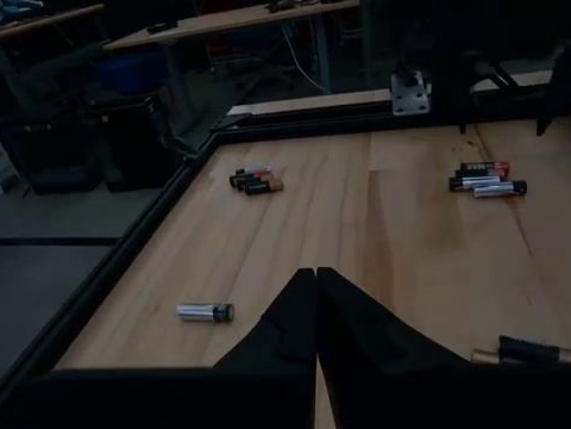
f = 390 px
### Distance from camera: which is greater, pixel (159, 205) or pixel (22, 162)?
pixel (22, 162)

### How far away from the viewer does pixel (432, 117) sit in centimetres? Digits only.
54.8

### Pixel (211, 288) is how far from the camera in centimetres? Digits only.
36.2

